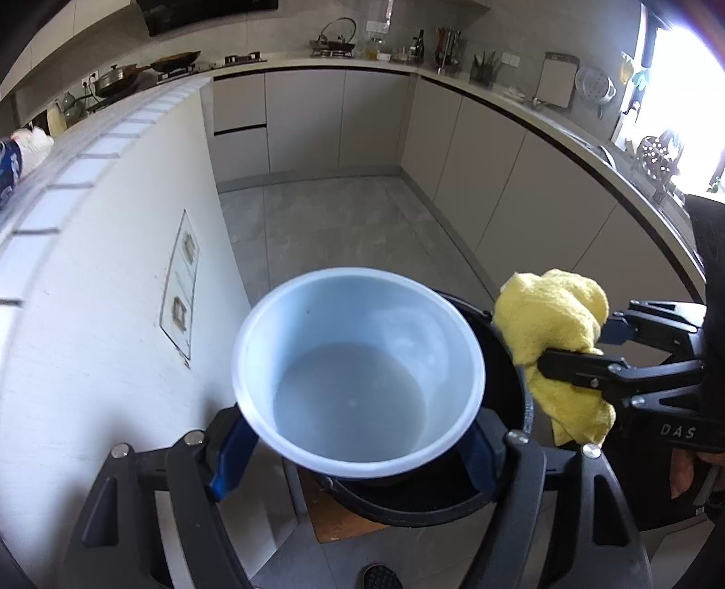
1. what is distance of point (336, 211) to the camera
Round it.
150 cm
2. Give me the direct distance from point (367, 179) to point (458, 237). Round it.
77 cm
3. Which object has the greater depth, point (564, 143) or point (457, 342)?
point (564, 143)
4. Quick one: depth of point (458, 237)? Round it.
137 cm
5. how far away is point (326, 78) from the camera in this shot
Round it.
117 cm
